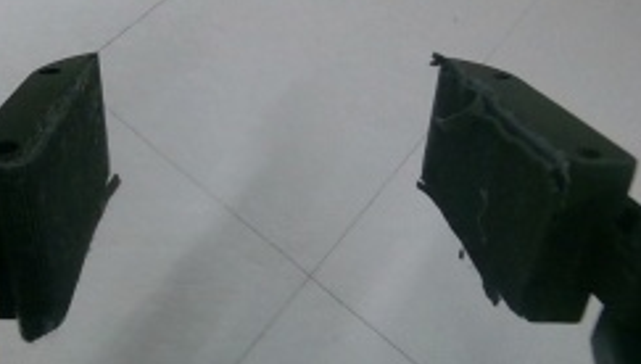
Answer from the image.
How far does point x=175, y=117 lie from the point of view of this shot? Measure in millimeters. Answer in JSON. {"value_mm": 160}
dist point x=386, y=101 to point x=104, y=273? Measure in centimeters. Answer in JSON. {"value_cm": 9.3}
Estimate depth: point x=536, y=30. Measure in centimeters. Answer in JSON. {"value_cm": 19.4}
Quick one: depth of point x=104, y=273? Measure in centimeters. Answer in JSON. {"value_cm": 13.8}
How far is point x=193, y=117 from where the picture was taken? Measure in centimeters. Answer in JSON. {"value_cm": 16.1}
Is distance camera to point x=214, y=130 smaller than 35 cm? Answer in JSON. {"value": true}
